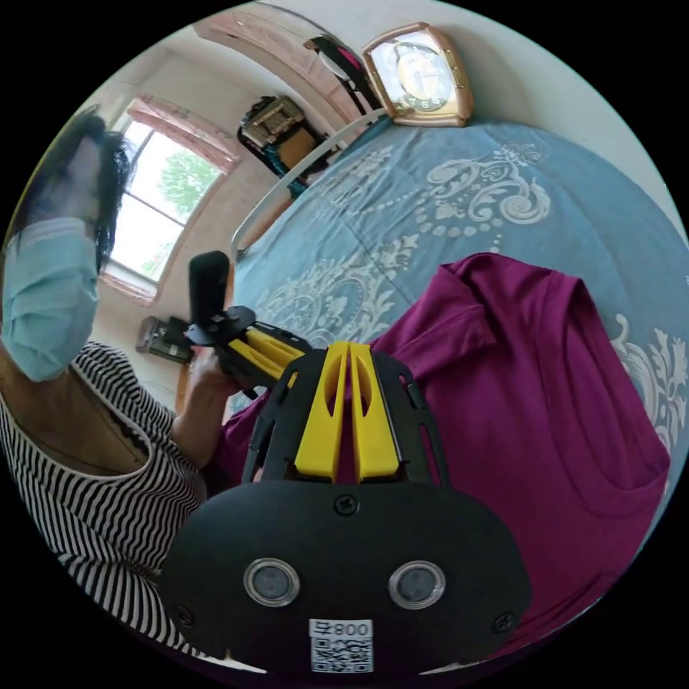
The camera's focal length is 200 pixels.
(1) From where the camera is, is the point at <235, 215> the more distant one compared to the point at <497, 230>?
Solution: Yes.
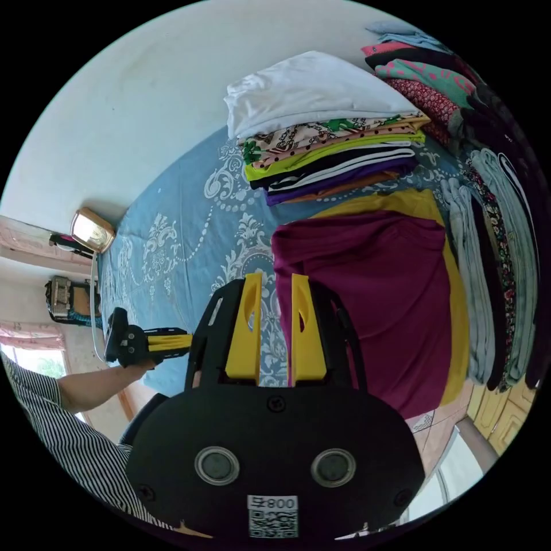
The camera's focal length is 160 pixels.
(2) From where the camera is, is the point at <135, 236> the more distant one compared to the point at <350, 242>?
Solution: Yes.
